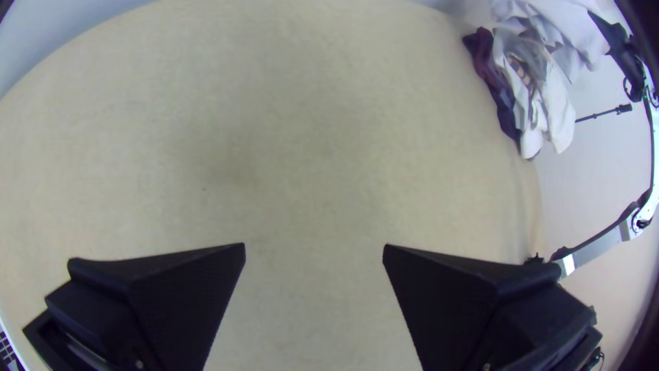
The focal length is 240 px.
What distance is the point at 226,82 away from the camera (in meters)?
0.20

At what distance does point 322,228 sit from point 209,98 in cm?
16.1

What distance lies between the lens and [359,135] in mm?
245

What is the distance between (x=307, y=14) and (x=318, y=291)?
1.065 ft

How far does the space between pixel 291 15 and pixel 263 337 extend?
0.36 meters

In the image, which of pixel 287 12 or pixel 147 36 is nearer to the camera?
pixel 147 36

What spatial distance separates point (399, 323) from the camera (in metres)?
0.24

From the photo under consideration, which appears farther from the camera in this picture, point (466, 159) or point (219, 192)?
point (466, 159)

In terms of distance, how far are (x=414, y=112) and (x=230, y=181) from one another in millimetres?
242

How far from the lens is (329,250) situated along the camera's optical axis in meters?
0.22

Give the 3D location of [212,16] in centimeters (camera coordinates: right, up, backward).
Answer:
(-11.5, 20.0, -20.0)

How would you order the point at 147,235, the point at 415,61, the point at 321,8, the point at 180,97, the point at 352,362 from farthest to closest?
the point at 415,61, the point at 321,8, the point at 352,362, the point at 180,97, the point at 147,235

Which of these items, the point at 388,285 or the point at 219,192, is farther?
the point at 388,285

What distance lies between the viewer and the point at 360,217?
233mm

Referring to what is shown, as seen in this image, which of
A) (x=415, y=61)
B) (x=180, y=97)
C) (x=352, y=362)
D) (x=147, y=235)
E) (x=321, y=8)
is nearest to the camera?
(x=147, y=235)

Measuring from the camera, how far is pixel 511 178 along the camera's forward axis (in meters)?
0.38

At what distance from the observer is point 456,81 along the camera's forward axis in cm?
34.2

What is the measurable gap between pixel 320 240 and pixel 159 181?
15.3 cm

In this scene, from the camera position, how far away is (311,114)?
8.97 inches

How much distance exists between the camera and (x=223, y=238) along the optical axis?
18.5 cm

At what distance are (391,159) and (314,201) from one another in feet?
0.35

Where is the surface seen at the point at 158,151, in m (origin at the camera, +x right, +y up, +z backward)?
(-0.133, 0.033, -0.172)

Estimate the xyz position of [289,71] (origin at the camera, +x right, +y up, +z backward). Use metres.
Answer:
(-0.024, 0.124, -0.225)
